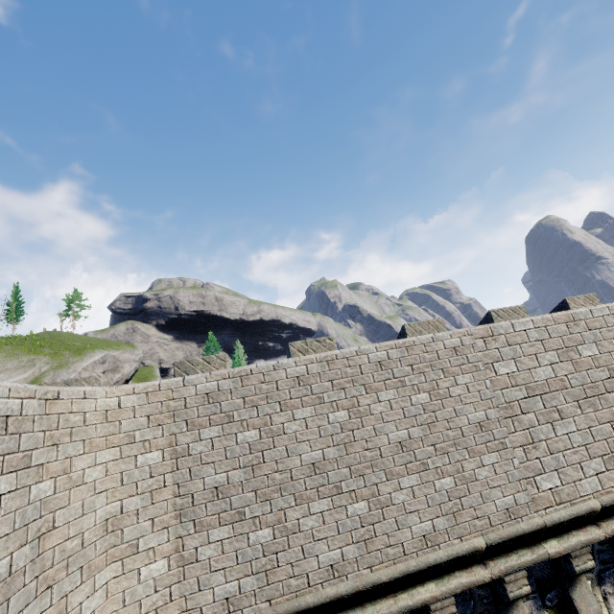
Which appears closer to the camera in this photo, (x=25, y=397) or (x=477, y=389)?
(x=25, y=397)

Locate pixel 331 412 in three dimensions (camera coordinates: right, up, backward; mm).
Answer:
(308, -1321, -3861)

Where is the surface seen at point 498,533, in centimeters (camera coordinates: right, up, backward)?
(230, -273, -369)

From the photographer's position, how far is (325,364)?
4039mm

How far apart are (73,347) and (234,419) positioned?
47.5 m

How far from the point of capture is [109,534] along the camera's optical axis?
297 cm

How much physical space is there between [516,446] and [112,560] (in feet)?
15.8

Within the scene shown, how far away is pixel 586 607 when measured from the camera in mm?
3900

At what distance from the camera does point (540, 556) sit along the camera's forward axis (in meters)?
3.78

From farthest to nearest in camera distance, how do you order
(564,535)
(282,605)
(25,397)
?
(564,535), (282,605), (25,397)

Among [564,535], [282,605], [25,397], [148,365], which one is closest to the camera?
[25,397]

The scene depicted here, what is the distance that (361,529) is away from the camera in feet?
11.5

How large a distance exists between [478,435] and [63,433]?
4663 mm

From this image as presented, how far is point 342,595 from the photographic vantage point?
10.7ft

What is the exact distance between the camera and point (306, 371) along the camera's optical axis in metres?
3.97

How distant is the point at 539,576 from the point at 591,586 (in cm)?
77

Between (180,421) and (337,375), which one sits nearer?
(180,421)

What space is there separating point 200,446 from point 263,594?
1613mm

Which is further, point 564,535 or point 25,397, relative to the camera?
point 564,535

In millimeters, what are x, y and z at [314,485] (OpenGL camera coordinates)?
(84, -2082, -3572)

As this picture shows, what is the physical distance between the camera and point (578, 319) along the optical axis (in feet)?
16.0

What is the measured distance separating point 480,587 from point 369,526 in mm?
1904

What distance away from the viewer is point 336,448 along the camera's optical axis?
374cm
